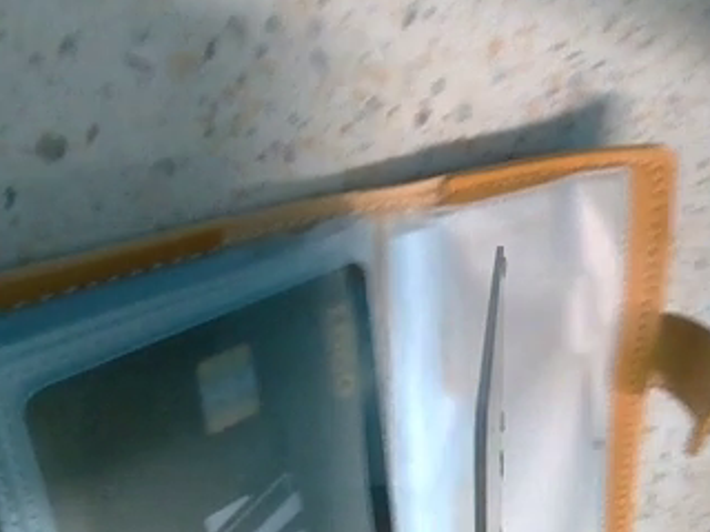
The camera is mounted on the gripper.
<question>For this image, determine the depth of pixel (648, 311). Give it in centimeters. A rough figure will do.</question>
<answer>21 cm</answer>
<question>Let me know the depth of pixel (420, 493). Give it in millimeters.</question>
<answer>159 mm</answer>
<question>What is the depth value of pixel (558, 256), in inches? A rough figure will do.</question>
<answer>7 in</answer>
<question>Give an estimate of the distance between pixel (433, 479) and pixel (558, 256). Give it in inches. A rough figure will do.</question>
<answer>2 in</answer>
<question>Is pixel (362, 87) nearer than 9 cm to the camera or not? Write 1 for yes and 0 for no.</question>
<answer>0</answer>
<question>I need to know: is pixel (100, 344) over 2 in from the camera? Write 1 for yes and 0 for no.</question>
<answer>1</answer>
